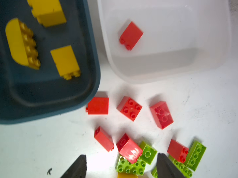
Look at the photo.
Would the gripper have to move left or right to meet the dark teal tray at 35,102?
Left.
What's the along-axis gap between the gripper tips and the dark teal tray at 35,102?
About 0.110 meters.
